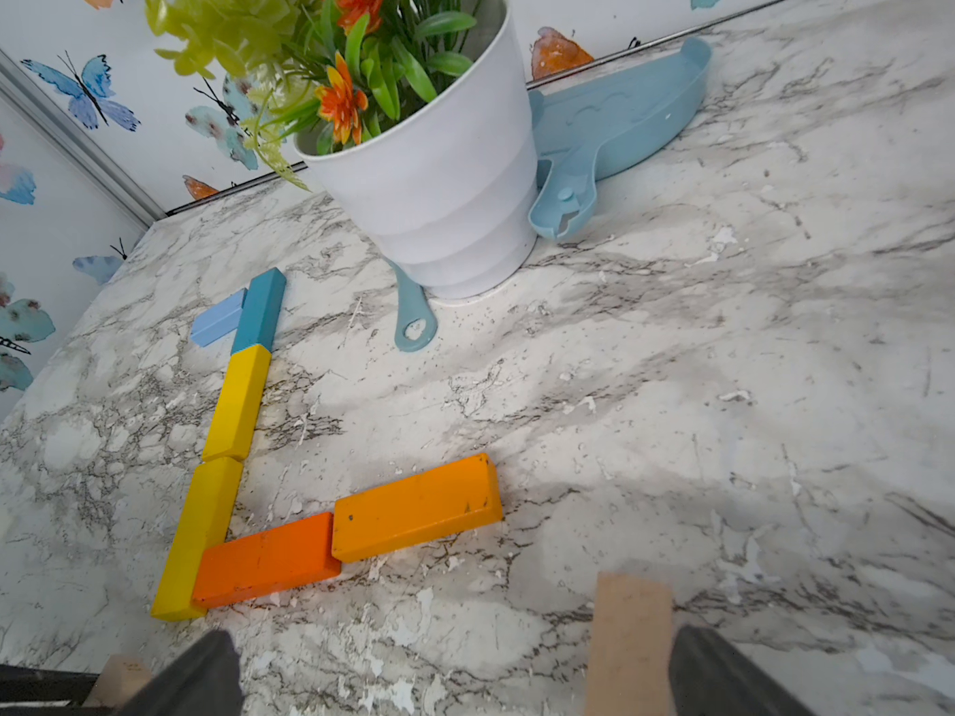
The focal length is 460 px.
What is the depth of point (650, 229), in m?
0.263
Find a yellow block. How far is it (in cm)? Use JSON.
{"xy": [213, 491], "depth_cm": 29.2}
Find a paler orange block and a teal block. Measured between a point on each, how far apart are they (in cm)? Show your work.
Paler orange block: pixel (440, 501), depth ≈ 21.7 cm
Teal block: pixel (259, 323), depth ≈ 37.3 cm
Offset in the image plane ≈ 18.1 cm
Depth offset = 37.3 − 21.7 = 15.6 cm
Straight-line distance = √(offset in the image plane² + depth offset²) = √(18.1² + 15.6²) = 23.9 cm
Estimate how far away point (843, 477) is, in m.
0.165
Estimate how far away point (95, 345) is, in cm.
54.8
